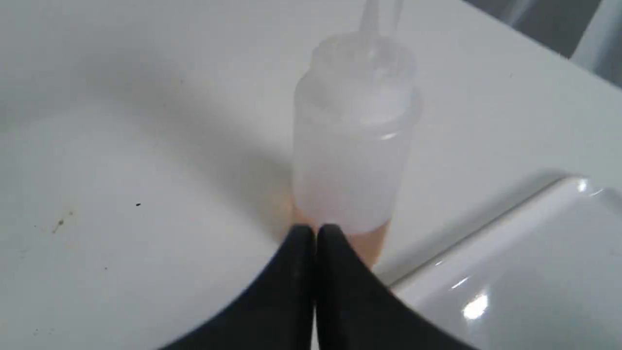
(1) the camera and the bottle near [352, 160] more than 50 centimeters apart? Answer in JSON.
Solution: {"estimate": false}
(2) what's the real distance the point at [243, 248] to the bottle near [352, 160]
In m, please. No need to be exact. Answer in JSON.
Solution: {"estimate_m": 0.14}
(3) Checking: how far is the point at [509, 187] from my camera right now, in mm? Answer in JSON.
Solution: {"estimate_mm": 417}
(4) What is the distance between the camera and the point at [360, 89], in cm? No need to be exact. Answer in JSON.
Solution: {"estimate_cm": 23}
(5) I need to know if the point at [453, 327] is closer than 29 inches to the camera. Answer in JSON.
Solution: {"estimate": true}
